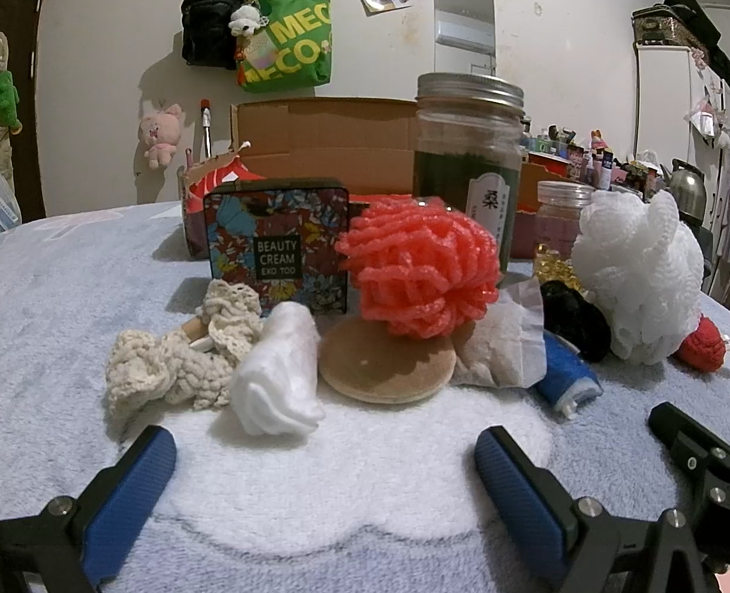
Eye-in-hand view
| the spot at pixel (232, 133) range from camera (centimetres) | 40.4 |
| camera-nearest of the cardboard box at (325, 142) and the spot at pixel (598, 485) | spot at pixel (598, 485) |
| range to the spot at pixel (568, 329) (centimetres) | 15.1 |
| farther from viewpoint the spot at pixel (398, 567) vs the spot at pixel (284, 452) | spot at pixel (284, 452) |
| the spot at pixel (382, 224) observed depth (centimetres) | 12.5 |
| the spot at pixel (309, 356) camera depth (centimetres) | 12.1 |
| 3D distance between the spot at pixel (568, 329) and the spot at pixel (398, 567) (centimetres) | 12.9 |
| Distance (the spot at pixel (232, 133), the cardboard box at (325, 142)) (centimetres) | 12.4 |
